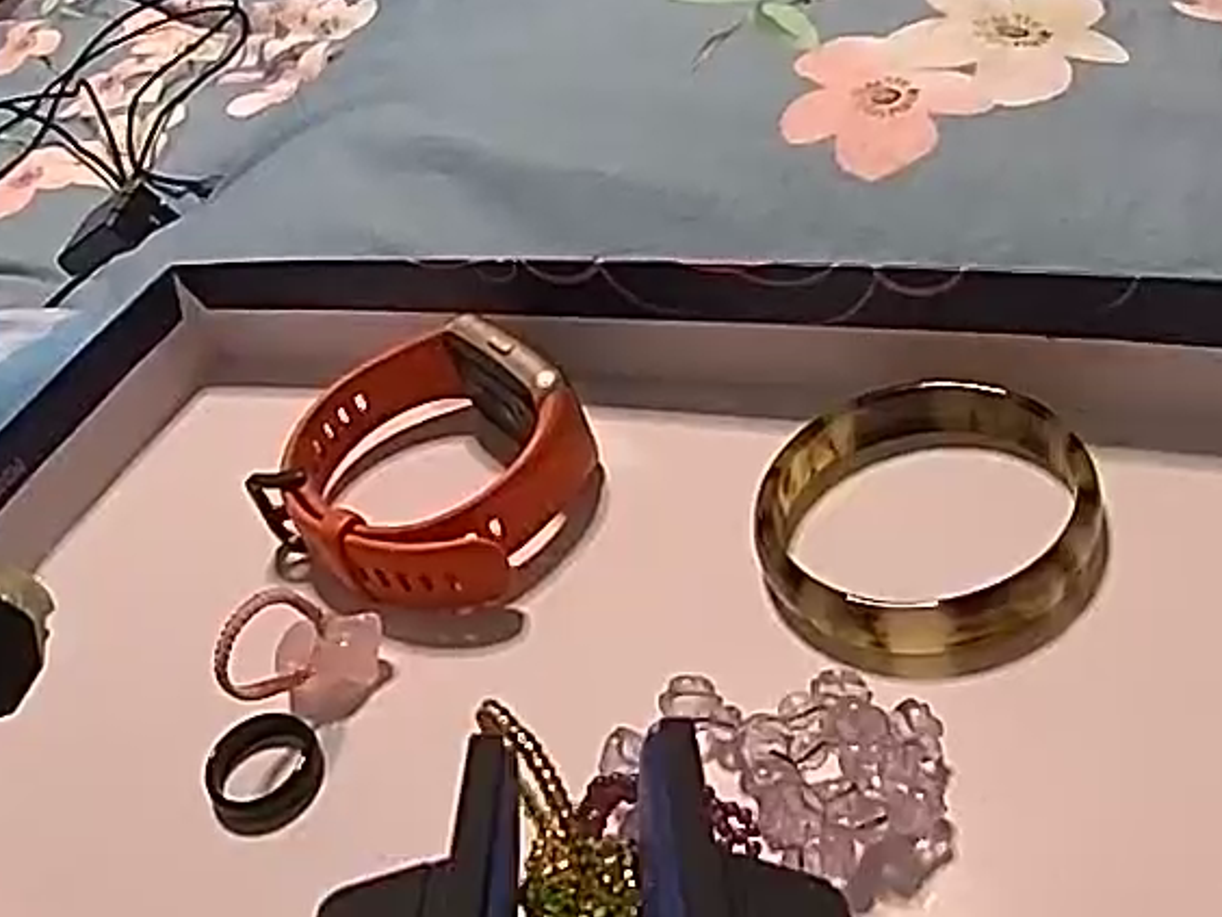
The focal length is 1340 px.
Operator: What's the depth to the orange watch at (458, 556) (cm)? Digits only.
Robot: 24.3
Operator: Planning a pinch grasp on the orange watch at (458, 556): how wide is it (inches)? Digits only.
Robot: 2.4
